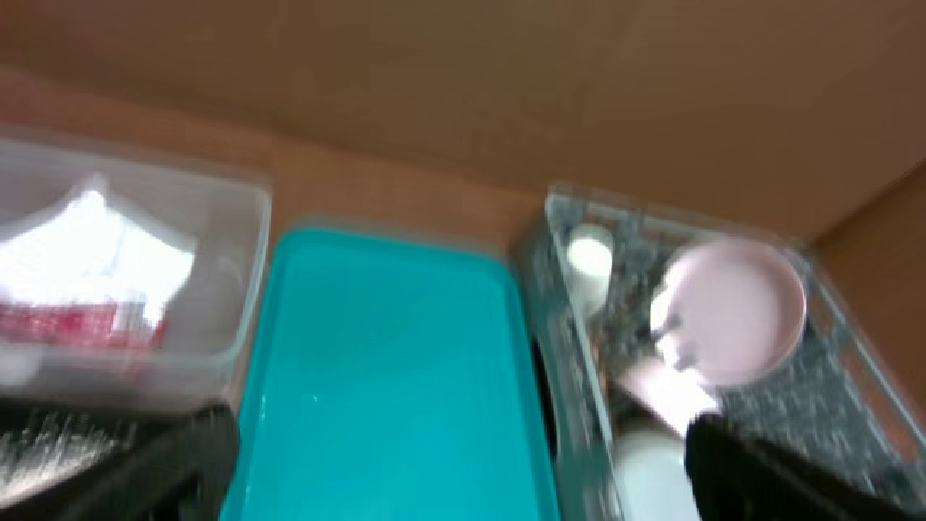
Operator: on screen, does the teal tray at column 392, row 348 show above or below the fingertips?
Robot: Above.
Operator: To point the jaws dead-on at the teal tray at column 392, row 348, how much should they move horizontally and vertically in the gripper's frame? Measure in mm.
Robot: 80 mm to the left, then 239 mm down.
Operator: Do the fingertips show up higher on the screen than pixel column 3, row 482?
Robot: Yes.
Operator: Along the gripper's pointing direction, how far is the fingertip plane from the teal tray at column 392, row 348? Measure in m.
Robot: 0.350 m.
